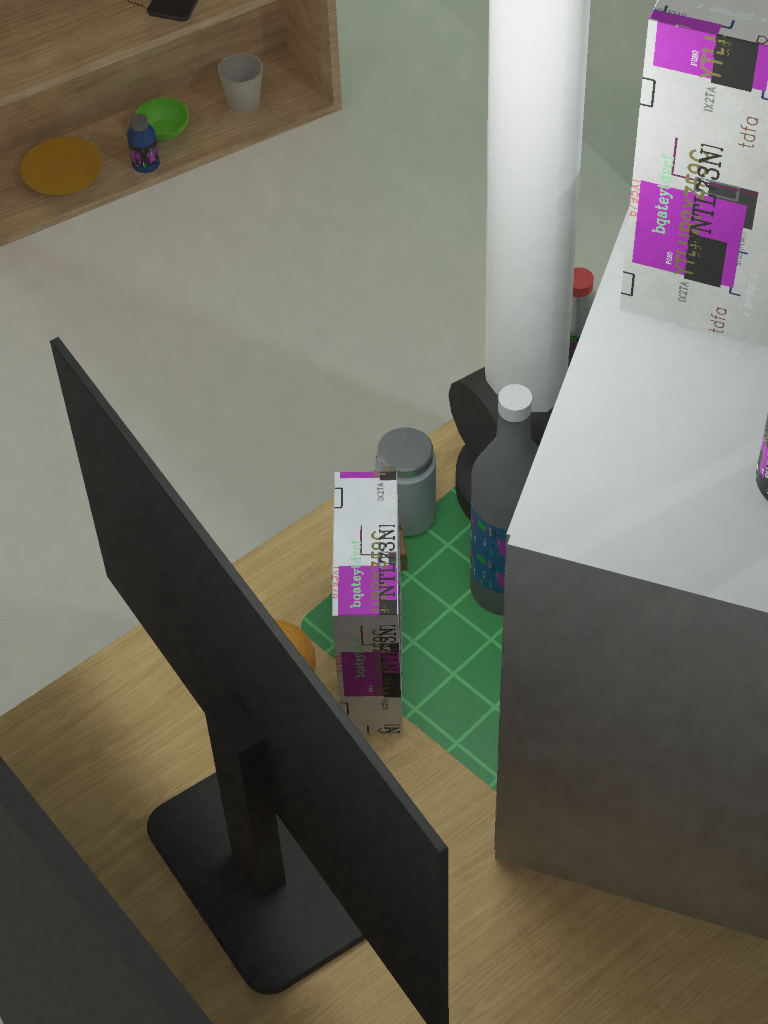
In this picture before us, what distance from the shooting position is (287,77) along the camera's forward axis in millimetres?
3735

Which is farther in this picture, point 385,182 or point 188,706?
point 385,182

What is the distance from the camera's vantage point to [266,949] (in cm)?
183.5

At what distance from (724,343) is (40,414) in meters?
1.911

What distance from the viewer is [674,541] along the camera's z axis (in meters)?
1.476

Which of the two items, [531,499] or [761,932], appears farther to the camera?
[761,932]

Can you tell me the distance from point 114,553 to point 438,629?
0.372m

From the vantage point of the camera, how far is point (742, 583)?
1453mm

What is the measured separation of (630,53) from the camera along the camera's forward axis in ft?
12.376

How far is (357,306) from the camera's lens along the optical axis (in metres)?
3.428

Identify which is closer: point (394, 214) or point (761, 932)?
point (761, 932)

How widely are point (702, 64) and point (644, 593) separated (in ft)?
1.222

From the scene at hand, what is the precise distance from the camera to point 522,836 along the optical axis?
6.026ft

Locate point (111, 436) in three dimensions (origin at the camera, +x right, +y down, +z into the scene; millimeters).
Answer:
(-215, -59, 1611)

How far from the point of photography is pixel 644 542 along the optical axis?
1.476 meters

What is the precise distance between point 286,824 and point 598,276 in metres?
1.882

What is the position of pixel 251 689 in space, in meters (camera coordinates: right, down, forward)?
(-0.105, 0.140, 1.614)

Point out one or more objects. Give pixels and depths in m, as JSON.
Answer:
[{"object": "jar", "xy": [412, 476], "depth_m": 2.022}, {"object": "box", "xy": [368, 599], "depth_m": 1.810}]
